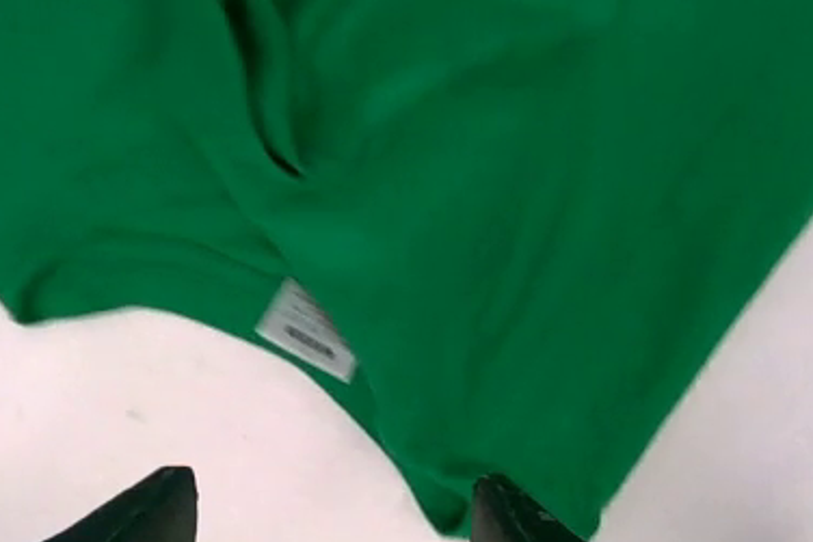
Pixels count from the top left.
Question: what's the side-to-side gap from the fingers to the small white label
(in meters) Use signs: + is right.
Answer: -0.012

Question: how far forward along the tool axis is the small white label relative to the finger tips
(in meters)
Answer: 0.109

